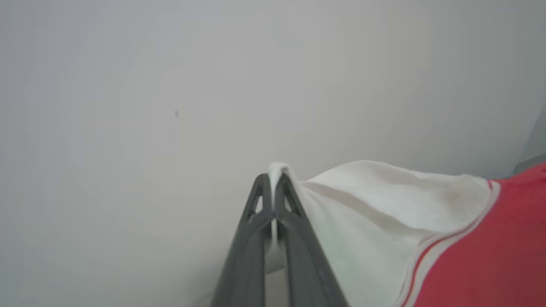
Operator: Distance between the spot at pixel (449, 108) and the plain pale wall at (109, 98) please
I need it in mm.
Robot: The distance from the spot at pixel (449, 108) to the plain pale wall at (109, 98) is 645 millimeters.
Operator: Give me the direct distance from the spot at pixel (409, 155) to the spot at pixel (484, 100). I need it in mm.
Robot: Between the spot at pixel (409, 155) and the spot at pixel (484, 100), the distance is 192 millimeters.
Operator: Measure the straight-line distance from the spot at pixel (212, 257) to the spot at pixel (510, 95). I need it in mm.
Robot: Measured in 3D, the distance from the spot at pixel (212, 257) to the spot at pixel (510, 95) is 774 millimeters.
